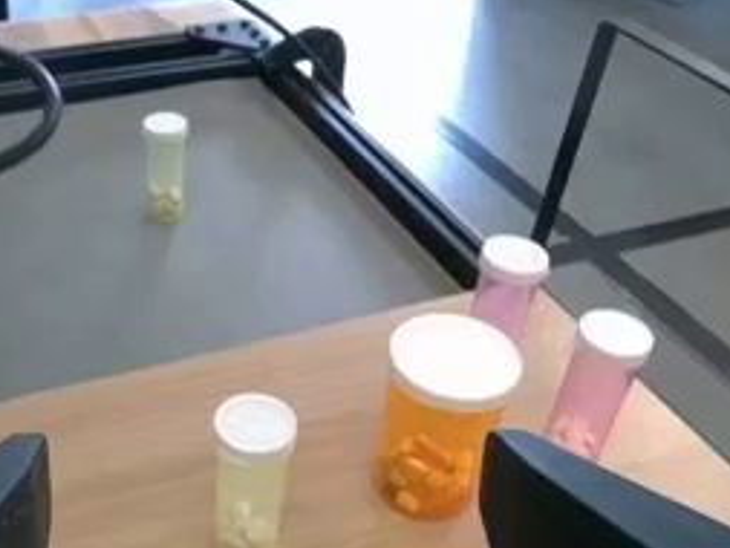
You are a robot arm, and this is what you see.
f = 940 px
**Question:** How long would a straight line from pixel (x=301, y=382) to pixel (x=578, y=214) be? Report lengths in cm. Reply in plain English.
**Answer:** ~198.8 cm

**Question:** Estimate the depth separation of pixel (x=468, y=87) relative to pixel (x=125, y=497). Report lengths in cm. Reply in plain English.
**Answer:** by 258.9 cm

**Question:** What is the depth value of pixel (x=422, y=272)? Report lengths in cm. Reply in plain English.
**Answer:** Pixel (x=422, y=272) sits about 56.9 cm away.

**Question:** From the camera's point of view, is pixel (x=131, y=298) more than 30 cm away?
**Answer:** Yes

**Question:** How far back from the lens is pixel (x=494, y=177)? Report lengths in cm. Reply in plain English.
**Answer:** Approximately 249.5 cm.

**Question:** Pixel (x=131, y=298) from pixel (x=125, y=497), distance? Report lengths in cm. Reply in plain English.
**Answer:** Just about 19.2 cm.

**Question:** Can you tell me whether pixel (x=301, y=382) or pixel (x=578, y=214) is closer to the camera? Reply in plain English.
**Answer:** Pixel (x=301, y=382) is closest.

